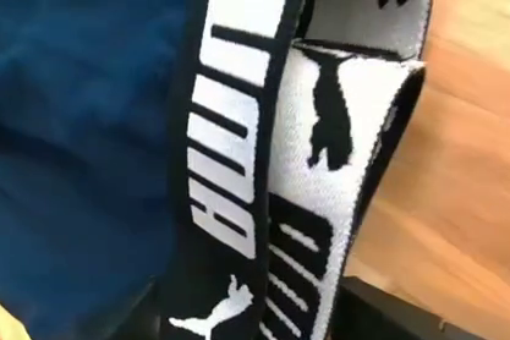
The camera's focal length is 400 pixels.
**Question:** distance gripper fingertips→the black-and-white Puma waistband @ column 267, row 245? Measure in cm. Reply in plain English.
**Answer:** Approximately 2.1 centimeters.

